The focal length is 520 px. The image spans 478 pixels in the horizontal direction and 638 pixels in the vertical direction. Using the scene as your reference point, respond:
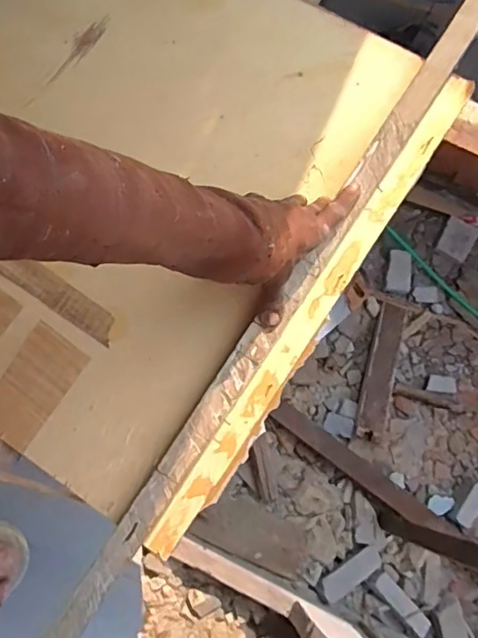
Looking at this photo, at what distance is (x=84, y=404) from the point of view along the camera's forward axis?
1.753ft

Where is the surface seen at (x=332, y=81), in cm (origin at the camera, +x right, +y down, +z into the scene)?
(10.4, -26.6, 57.3)

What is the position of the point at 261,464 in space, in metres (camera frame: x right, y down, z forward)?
(0.084, 0.596, 2.307)

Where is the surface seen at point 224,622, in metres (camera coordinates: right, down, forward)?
(-0.070, 1.136, 2.145)

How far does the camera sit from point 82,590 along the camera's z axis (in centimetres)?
50.1

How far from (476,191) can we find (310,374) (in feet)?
3.96

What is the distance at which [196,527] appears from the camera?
2187 mm

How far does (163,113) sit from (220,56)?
9.4 centimetres

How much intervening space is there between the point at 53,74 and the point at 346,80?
33.4 centimetres

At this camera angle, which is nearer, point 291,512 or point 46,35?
point 46,35

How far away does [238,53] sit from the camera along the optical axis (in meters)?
0.57

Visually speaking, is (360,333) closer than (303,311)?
No

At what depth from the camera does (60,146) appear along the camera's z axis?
25.2 cm

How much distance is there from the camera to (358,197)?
20.60 inches

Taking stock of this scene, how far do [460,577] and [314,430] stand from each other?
81.1cm

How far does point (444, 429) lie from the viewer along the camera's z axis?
251.2 cm

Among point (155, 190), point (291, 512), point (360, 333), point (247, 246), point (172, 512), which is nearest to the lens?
point (155, 190)

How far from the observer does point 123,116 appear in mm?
564

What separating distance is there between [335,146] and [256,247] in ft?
0.79

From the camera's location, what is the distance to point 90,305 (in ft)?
1.77

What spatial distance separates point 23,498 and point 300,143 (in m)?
0.94

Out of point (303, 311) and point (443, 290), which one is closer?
point (303, 311)

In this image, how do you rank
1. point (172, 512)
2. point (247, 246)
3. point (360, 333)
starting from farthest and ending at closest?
point (360, 333) > point (172, 512) > point (247, 246)
